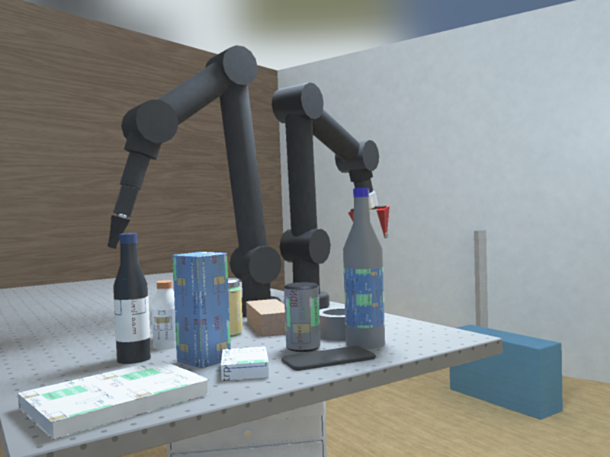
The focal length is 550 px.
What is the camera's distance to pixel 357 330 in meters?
1.024

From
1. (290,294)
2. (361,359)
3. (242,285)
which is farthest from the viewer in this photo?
(242,285)

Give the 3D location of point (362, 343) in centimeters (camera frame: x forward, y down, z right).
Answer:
(102.2, 21.4, 10.8)

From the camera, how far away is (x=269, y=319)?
114.9cm

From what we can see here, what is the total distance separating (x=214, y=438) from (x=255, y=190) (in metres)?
1.283

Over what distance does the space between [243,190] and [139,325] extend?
483 millimetres

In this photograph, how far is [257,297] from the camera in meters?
1.377

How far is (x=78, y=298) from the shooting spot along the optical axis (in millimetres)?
1747

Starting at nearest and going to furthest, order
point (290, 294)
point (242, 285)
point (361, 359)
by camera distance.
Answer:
point (361, 359)
point (290, 294)
point (242, 285)

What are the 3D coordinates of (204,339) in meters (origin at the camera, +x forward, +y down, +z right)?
(0.935, 0.190, -0.171)

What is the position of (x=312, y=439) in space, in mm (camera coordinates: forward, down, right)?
(2268, 877, 30)

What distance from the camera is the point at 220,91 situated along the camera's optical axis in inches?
51.77

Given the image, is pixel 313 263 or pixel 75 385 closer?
pixel 75 385

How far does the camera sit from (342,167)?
167.1 cm

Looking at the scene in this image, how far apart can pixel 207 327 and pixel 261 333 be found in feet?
0.736

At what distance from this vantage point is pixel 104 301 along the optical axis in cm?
168.4

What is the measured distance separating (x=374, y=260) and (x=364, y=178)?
2.206 ft

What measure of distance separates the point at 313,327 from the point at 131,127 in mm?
590

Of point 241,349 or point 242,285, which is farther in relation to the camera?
point 242,285

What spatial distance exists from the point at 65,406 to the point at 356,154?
1114mm

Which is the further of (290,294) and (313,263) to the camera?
(313,263)

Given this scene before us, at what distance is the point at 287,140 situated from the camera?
4.699ft

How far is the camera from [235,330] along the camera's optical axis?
1154 mm
